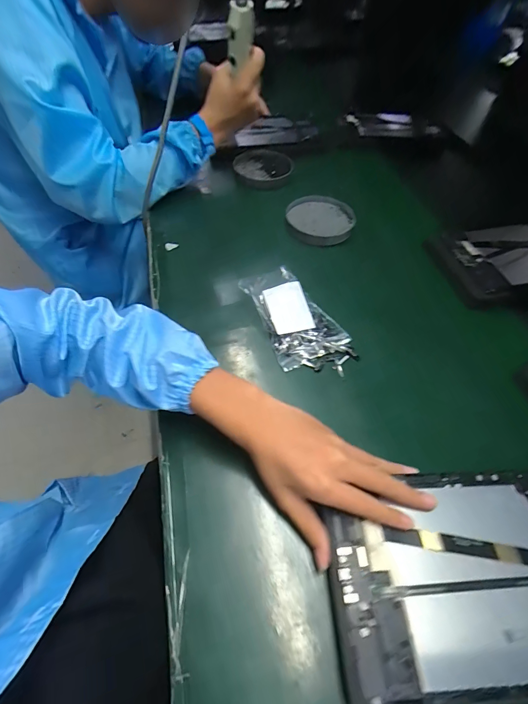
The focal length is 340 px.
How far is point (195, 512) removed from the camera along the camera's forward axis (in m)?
0.322

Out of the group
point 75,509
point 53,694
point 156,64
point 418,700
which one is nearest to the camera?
point 418,700

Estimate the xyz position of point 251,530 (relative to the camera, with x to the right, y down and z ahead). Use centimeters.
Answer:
(-1.1, 16.2, 31.3)

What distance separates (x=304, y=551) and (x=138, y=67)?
44.25 inches

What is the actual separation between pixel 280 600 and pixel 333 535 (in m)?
0.067

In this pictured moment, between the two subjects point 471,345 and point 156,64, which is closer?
point 471,345

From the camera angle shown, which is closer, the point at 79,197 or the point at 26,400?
the point at 79,197

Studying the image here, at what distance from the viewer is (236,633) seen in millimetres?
269

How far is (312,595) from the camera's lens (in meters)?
0.283

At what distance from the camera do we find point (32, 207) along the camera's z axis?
0.689m

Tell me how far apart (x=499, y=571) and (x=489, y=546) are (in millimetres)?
18

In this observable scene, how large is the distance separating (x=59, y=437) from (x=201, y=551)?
1.019 m

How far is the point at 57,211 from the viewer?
2.172ft

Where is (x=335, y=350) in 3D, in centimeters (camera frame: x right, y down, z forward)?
(8.9, -0.2, 43.2)

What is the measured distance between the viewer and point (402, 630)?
250 mm

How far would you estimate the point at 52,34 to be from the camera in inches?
18.24

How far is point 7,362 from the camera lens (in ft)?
0.886

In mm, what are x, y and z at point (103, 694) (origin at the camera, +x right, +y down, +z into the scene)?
(-140, 297, 299)

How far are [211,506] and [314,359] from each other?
7.92 inches

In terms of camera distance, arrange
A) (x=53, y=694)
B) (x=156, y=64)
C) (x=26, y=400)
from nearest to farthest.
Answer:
1. (x=53, y=694)
2. (x=156, y=64)
3. (x=26, y=400)

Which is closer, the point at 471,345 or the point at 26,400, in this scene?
the point at 471,345

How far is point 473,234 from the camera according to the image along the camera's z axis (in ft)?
1.948

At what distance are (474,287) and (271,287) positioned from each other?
306 millimetres
